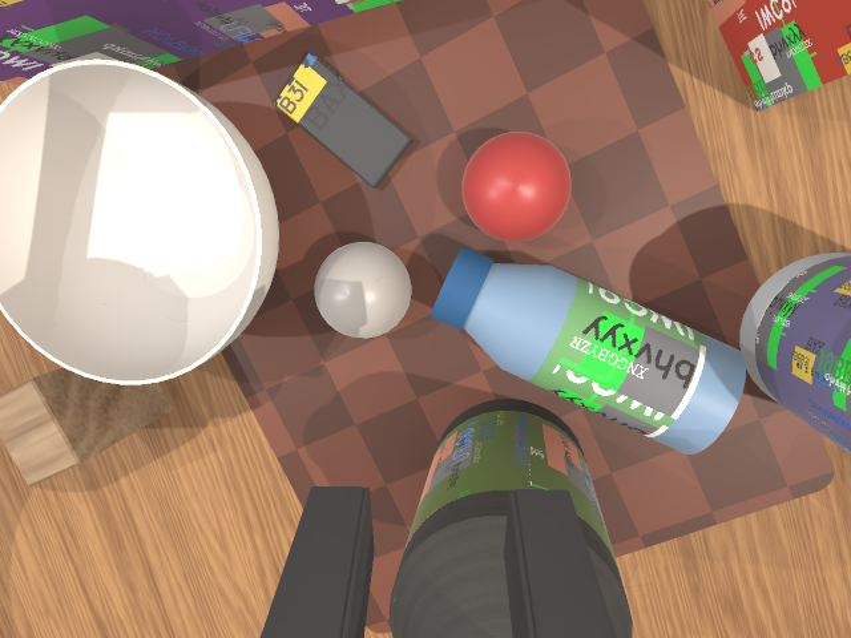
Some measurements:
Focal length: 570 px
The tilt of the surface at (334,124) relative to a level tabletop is 0°.
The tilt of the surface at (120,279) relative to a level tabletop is 43°.
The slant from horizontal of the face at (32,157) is 74°.
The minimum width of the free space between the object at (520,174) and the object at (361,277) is 3 cm.
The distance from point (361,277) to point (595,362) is 9 cm.
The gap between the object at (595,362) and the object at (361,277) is 1 cm.
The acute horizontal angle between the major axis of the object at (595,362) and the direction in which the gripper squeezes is 24°.
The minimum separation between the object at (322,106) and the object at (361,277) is 2 cm.
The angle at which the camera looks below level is 76°.
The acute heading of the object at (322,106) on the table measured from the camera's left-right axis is 40°.
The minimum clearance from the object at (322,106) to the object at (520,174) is 3 cm.
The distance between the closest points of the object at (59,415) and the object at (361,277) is 10 cm.
